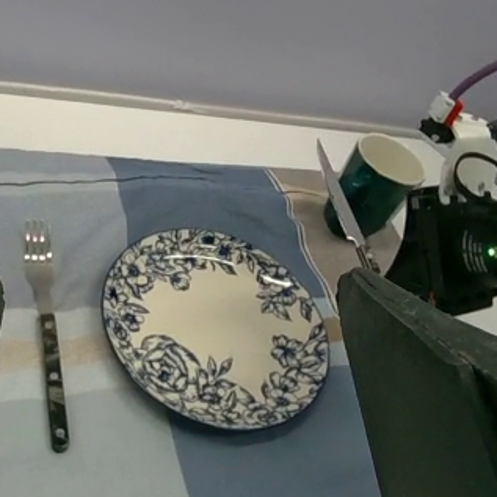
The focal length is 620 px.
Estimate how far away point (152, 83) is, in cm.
80.2
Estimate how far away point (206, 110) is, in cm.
82.9
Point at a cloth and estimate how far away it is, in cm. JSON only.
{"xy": [146, 480], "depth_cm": 44.7}
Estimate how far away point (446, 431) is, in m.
0.090
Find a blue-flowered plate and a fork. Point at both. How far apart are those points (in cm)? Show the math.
Blue-flowered plate: at (215, 328), depth ≈ 56.1 cm
Fork: at (38, 256), depth ≈ 55.6 cm
Offset across the image ≈ 17.4 cm
Depth offset = 56.1 - 55.6 = 0.5 cm
Total distance = √(offset across the image² + depth offset²) = √(17.4² + 0.5²) = 17.4 cm
